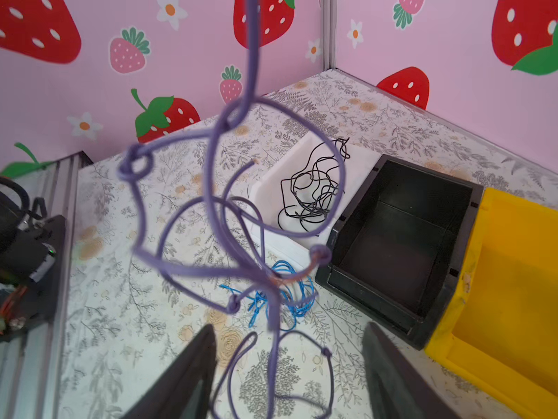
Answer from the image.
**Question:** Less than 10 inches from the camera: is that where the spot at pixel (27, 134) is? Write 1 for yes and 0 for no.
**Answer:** 0

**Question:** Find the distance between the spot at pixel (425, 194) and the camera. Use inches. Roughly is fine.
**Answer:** Estimated at 12 inches.

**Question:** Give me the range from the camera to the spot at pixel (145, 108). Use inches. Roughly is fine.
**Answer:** Depth: 23 inches.

